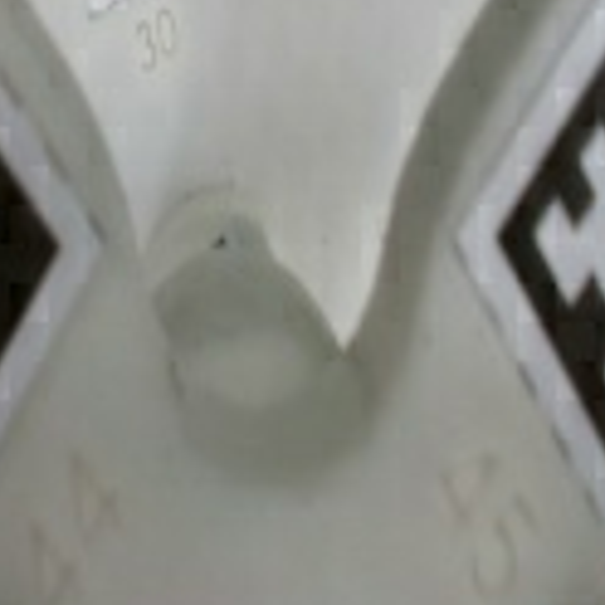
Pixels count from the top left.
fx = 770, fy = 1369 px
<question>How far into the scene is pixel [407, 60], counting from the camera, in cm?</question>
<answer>Around 18.3 centimeters</answer>
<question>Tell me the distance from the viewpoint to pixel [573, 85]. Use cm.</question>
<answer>Around 6.4 centimeters</answer>
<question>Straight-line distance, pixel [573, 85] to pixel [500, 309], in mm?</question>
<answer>Around 12 millimeters</answer>
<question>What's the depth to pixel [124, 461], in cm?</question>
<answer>Around 6.5 centimeters</answer>
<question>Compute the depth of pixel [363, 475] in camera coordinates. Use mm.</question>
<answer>Around 69 millimeters</answer>
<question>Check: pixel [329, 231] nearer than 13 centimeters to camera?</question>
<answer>No</answer>
